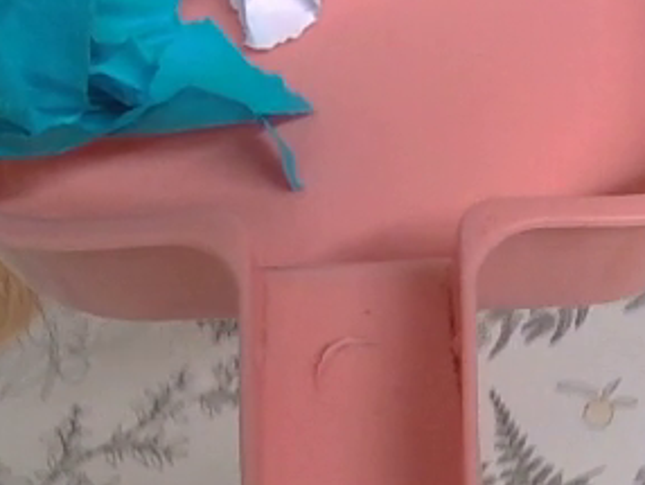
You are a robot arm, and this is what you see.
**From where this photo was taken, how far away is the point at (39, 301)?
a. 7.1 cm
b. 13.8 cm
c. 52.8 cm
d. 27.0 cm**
d

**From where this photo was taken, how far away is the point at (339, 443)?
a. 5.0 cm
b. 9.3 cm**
b

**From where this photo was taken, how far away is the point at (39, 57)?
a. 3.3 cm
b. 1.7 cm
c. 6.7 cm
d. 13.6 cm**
d

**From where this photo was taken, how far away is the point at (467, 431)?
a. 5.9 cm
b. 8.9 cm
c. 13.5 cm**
b

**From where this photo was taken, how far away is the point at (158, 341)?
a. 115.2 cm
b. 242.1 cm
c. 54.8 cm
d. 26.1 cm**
d

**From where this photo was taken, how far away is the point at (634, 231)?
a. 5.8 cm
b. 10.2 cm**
b

